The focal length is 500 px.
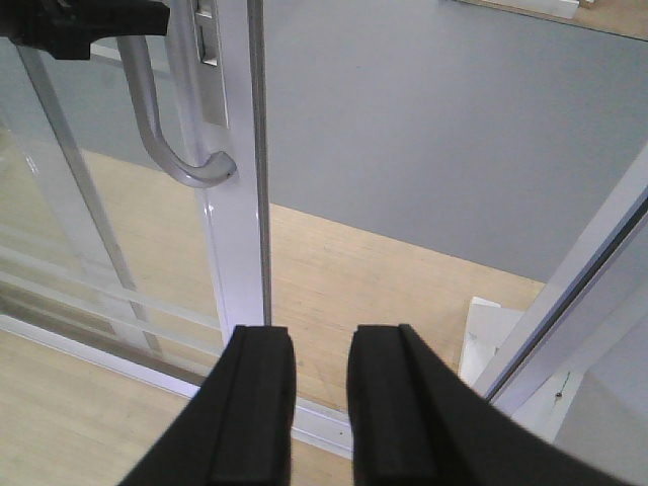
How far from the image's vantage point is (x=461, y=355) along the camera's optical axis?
3.973 feet

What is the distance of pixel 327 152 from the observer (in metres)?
1.70

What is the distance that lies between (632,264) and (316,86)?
1684 mm

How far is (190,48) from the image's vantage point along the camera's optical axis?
398 millimetres

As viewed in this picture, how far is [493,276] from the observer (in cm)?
139.8

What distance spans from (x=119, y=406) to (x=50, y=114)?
29.07 inches

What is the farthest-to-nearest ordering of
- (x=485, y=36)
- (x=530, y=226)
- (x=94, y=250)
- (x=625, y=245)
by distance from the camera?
(x=485, y=36) → (x=530, y=226) → (x=94, y=250) → (x=625, y=245)

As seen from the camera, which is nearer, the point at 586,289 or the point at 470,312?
the point at 586,289

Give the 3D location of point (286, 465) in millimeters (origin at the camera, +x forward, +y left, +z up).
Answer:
(81, 6, -38)

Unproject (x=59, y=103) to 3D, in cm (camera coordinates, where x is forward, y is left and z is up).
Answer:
(54.5, 28.5, 13.3)

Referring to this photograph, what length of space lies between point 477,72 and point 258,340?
2.21 meters

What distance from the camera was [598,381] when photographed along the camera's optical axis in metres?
0.52

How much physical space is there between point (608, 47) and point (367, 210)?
1614 mm

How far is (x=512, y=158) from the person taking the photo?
1.75 meters

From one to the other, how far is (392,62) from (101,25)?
1.90 metres

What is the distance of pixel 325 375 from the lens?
117.2 centimetres

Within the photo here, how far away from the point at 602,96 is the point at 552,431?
73.92 inches

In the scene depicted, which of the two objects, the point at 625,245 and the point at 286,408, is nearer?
the point at 286,408

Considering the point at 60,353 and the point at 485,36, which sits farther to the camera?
the point at 485,36

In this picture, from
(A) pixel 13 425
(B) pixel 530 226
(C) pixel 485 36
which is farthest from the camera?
(C) pixel 485 36

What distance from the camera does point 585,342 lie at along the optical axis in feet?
1.56

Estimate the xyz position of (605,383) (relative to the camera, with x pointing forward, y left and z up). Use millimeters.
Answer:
(518, -289, -161)

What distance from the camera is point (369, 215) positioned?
1.52 metres
